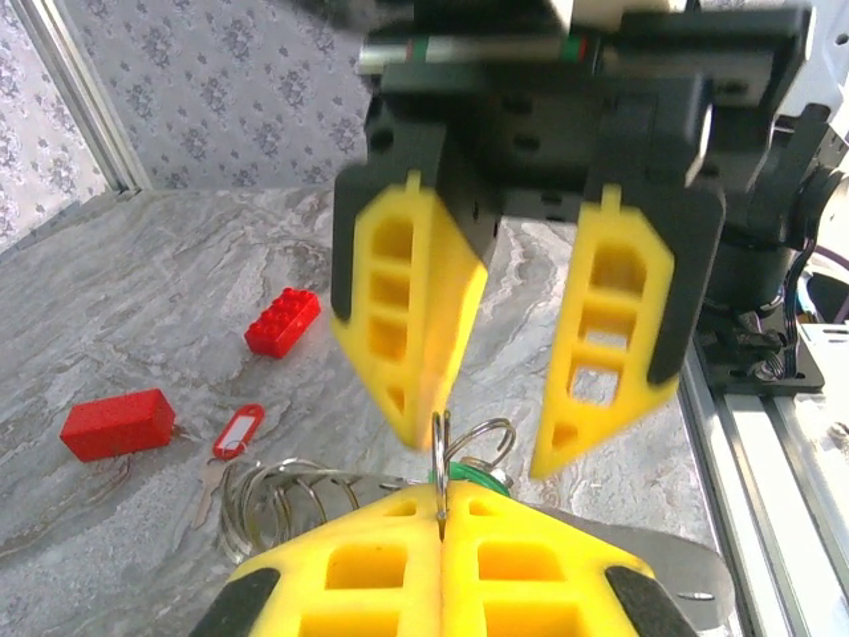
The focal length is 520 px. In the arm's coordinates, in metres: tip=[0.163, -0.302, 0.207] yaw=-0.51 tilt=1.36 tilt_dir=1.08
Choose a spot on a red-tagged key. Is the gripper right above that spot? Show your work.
Red-tagged key: pixel (240, 430)
Going straight down, the gripper lands: below the image
Offset right in the image ≈ -0.159 m
Offset up in the image ≈ 0.186 m
Image right, in the arm's axes = (cos(yaw), sin(yaw)) = (cos(-0.51), sin(-0.51)) = (0.873, -0.488)
Image up, in the arm's axes = (-sin(yaw), cos(yaw)) = (0.488, 0.873)
Move = offset right * image right + offset up * image up = -0.159 * (0.873, -0.488) + 0.186 * (0.488, 0.873) = (-0.048, 0.240) m
New position = tip + move = (0.163, -0.302) + (-0.048, 0.240) = (0.115, -0.062) m
Length of the move = sqrt((-0.048)^2 + 0.240^2) = 0.245 m
Lined up (within 0.02 m)? 0.245 >= 0.02, so no
